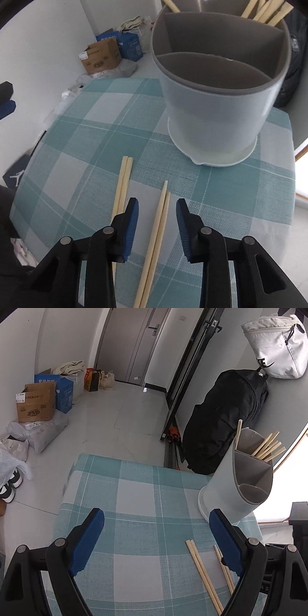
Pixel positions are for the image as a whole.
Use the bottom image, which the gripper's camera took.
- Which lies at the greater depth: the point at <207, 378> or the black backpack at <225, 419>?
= point at <207, 378>
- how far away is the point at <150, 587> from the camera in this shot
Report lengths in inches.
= 6.3
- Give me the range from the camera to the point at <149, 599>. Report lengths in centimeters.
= 14.5
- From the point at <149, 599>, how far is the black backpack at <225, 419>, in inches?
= 19.6
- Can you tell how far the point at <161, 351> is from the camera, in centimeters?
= 181.6
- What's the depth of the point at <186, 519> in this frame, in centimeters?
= 26.6
